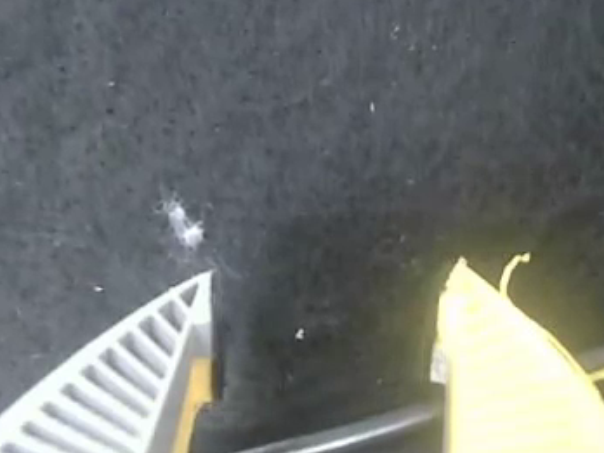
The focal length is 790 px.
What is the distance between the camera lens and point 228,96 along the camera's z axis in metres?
0.133

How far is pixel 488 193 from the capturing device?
13.5 centimetres

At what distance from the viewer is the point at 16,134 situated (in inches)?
5.26

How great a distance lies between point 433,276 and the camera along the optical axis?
5.35 inches

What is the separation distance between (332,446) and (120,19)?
8.2 cm

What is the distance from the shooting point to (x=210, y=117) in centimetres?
13.3

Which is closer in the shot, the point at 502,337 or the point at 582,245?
the point at 502,337

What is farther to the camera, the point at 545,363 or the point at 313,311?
the point at 313,311

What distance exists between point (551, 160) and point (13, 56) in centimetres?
9.3

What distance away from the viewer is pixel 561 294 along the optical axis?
5.38 inches

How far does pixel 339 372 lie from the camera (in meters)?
0.138

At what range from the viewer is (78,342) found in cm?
13.8

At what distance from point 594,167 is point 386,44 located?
41 millimetres

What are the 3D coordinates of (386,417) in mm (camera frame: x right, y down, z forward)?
(15, 33, 139)

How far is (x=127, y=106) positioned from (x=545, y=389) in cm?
7.9

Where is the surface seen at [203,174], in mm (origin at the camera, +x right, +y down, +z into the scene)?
(-17, -9, 134)

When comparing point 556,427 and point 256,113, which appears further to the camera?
point 256,113
